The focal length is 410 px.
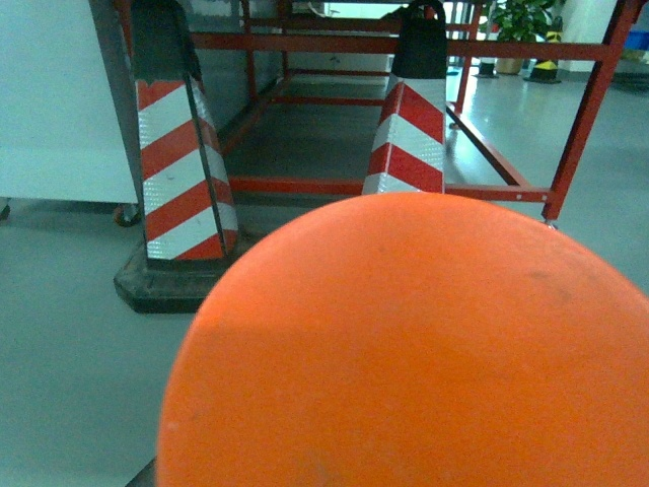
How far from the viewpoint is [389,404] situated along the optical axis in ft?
0.213

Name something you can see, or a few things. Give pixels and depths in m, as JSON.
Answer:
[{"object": "capacitor", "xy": [406, 346], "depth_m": 0.069}]

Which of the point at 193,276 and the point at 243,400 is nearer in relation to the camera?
the point at 243,400

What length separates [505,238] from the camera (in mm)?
84

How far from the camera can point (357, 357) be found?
0.069 m

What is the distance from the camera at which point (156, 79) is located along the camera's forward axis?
80.9 centimetres

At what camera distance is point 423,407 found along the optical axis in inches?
2.53

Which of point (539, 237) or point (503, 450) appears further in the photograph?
point (539, 237)

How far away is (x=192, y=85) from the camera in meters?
0.831

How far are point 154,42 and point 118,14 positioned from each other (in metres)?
0.435

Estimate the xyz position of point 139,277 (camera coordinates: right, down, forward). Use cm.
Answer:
(-46.3, 6.1, 98.3)

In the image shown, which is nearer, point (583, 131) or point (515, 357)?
point (515, 357)

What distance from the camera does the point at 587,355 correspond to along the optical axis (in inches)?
2.69

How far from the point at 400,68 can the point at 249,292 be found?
890mm

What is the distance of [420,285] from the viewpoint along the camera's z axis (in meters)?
0.076

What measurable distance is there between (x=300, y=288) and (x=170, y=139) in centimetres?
88.4

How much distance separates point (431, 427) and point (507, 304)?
0.086ft

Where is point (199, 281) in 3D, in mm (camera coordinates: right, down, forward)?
(-317, 71, 980)
